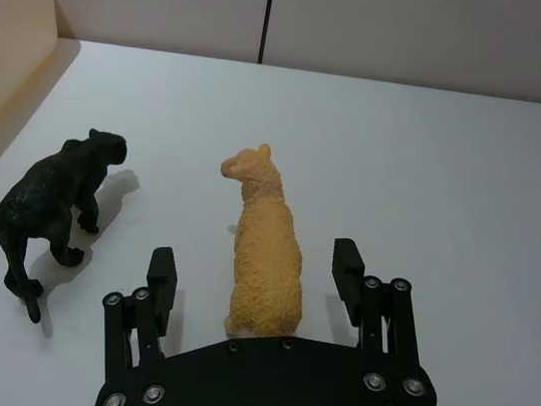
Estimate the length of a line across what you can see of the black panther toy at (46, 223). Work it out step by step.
Real size ≈ 9.1 cm
Edge pixels: (4, 283), (111, 132)
Size in the image = √((111 - 4)² + (283 - 132)²) = 185 px
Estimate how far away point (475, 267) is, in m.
0.243
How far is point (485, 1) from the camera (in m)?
0.374
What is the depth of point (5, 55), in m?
0.267
